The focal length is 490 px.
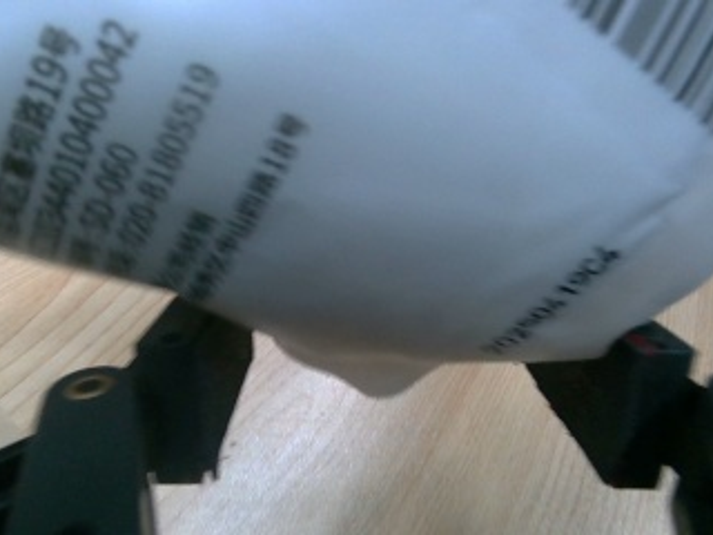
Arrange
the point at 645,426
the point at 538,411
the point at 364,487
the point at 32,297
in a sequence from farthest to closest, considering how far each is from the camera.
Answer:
the point at 32,297 > the point at 538,411 > the point at 364,487 > the point at 645,426

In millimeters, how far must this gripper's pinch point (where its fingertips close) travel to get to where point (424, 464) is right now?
58

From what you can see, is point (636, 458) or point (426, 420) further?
point (426, 420)

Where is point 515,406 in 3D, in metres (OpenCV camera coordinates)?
(0.051, 0.045, 0.156)

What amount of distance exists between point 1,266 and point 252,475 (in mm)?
157

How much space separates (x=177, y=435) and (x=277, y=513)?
70 mm

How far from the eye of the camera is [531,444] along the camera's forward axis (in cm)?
14.6

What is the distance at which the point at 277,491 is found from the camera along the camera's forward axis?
0.437 feet

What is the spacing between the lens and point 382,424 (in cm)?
15.0

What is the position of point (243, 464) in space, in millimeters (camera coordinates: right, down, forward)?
(-33, 57, 139)

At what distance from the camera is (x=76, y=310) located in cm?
18.6

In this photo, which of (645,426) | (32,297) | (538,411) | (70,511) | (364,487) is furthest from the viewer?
(32,297)

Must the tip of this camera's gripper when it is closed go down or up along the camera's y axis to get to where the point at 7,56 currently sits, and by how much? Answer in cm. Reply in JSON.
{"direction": "up", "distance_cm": 2.7}

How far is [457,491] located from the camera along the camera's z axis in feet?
0.441

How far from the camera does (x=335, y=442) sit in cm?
14.5

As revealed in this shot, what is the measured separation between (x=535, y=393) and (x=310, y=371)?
0.075m

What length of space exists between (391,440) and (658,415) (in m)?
0.090

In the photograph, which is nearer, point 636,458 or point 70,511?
point 70,511

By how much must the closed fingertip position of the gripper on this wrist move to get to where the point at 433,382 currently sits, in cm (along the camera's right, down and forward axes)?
(2.0, 3.1, 4.9)

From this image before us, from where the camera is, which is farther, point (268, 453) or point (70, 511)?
point (268, 453)

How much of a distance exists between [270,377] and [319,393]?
18 millimetres

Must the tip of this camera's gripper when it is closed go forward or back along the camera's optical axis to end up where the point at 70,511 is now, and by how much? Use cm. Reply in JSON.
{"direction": "back", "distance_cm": 6.6}

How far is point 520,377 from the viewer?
0.543ft

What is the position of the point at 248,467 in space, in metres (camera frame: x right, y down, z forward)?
(-0.031, 0.058, 0.139)

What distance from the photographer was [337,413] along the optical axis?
0.502 feet

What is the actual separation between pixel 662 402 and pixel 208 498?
0.114m

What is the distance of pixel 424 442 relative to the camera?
146 millimetres
